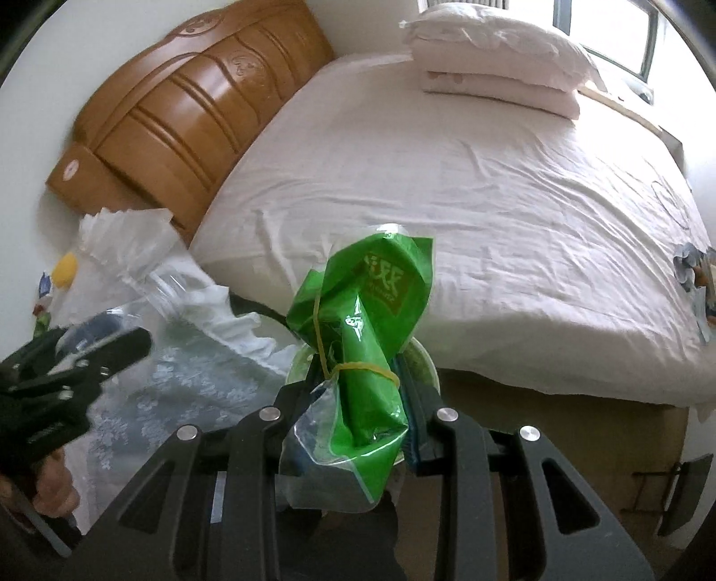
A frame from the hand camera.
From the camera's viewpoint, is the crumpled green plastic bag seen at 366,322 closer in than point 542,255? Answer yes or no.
Yes
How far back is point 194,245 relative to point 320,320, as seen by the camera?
Subtracting the depth of point 320,320 from that of point 194,245 gives 24.5 inches.
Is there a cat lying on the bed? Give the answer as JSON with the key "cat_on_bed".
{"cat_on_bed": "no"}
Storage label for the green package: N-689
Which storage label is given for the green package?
The storage label for the green package is N-689.
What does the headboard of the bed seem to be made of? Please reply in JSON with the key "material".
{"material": "wood"}
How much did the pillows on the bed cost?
The photo can't tell us what the pillows cost.
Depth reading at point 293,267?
The z-distance from the camera to point 293,267 is 23.7 inches.
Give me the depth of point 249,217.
The estimated depth of point 249,217 from the camera is 27.3 inches.
